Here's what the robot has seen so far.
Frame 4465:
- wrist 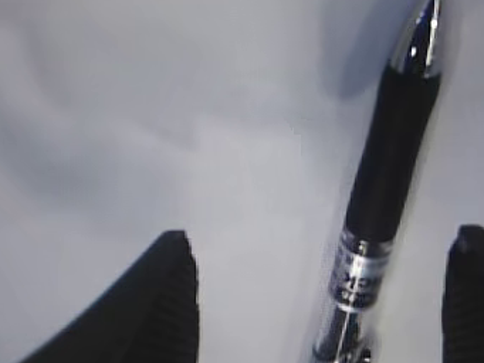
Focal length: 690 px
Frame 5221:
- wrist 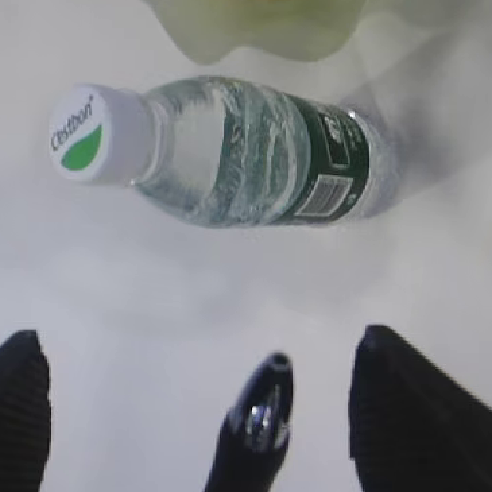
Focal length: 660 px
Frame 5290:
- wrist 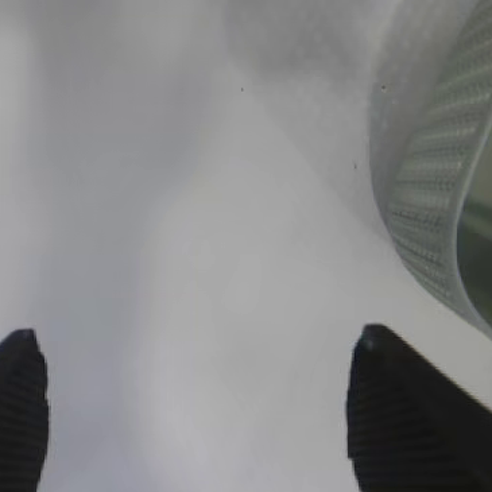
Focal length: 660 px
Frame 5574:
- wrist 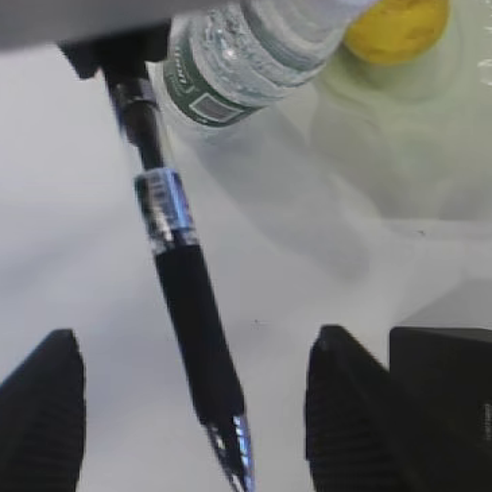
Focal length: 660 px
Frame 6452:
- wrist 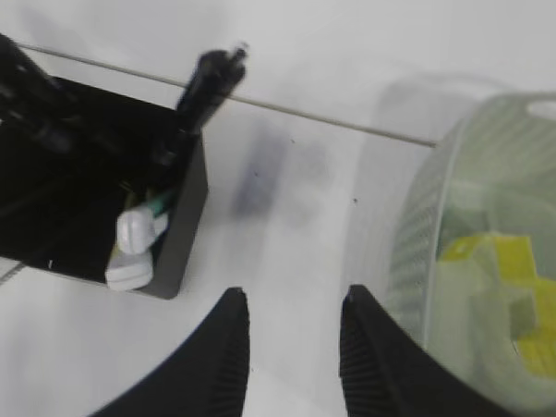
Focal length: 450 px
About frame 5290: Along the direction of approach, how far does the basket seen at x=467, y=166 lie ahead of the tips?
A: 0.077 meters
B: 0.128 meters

A: 0.077 meters

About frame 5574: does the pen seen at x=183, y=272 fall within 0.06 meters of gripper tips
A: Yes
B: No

A: Yes

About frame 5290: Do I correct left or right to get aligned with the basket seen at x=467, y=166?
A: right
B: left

A: right

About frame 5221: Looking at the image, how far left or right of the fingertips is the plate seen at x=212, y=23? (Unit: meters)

Right by 0.014 meters

